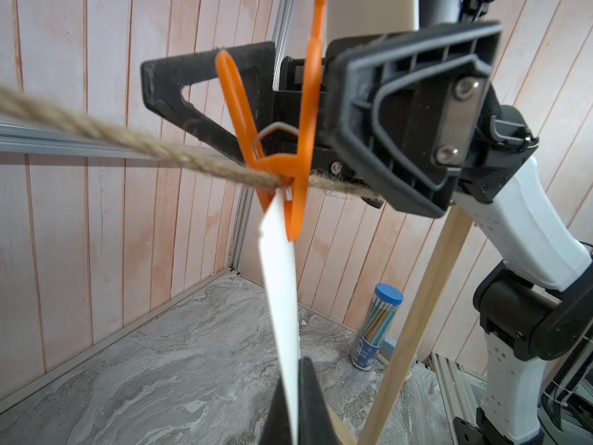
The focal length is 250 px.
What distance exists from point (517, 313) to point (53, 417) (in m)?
0.670

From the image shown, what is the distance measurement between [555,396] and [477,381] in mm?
180

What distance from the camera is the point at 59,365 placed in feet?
1.413

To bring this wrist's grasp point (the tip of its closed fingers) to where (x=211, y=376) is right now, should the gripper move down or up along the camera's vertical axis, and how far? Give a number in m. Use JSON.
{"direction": "down", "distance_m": 0.240}

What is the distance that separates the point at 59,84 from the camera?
13.45 inches

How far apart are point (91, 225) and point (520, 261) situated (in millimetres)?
628

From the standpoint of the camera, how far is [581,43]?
1.831 feet

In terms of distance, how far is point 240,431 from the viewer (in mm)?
423

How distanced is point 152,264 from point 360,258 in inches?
23.08

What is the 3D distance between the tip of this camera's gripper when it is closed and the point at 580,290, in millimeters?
369

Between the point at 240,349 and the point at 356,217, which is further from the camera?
the point at 356,217

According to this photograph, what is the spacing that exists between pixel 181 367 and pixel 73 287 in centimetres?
23.8

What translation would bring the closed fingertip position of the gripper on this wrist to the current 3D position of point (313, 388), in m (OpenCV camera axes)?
(0.005, -0.004, -0.018)

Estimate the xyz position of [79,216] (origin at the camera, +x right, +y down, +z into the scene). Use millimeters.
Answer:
(-351, -10, 405)

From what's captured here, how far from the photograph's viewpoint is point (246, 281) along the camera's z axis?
84.7 centimetres

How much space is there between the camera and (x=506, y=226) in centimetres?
25.7

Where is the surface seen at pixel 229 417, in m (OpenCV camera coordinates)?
(-0.118, 0.326, 0.439)

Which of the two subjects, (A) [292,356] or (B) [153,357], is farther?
(B) [153,357]

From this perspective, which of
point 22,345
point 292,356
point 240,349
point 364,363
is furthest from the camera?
point 364,363

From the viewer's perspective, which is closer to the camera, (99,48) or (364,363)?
(99,48)

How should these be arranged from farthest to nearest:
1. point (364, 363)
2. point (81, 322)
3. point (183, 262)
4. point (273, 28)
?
1. point (273, 28)
2. point (183, 262)
3. point (364, 363)
4. point (81, 322)

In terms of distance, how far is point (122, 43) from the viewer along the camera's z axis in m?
0.398

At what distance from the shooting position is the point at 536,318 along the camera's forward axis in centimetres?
29.3

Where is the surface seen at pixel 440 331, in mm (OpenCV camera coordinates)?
(449, 318, 765)

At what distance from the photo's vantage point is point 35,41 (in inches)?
12.17

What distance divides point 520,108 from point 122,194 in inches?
35.72

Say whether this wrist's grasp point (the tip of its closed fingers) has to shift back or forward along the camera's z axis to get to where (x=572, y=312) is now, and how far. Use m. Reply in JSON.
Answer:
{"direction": "forward", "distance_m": 0.184}
